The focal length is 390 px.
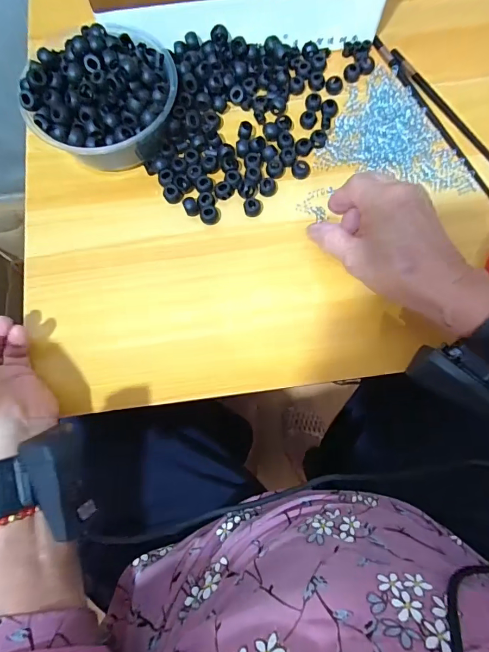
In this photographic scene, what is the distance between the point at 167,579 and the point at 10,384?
8.28 inches

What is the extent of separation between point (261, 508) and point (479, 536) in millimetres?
206

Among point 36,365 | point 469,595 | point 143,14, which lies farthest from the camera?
point 143,14

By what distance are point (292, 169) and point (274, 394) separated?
1.696 feet

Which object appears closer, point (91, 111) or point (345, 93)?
point (91, 111)

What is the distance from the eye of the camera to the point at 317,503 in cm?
37.1

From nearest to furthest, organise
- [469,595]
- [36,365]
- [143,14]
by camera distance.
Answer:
[469,595] < [36,365] < [143,14]

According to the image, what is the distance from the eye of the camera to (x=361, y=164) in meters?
0.39

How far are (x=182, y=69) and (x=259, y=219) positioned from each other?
0.17 metres

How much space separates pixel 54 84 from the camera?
13.72 inches

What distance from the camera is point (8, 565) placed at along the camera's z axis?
0.831ft

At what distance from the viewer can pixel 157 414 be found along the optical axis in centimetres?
41.8

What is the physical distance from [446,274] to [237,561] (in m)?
0.29

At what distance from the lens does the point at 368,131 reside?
396mm

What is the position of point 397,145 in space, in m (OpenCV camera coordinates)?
(0.153, -0.180, 0.389)

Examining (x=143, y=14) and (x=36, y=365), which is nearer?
(x=36, y=365)

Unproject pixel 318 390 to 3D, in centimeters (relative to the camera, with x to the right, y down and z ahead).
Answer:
(15.9, 13.8, 83.7)

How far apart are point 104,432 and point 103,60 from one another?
13.56 inches

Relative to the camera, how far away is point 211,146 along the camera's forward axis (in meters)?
0.39

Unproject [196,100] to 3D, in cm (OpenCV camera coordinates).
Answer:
(-4.9, -23.0, 39.7)

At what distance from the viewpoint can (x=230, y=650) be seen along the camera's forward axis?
0.24 meters

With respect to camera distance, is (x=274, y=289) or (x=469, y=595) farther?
(x=274, y=289)

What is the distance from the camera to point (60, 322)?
365mm
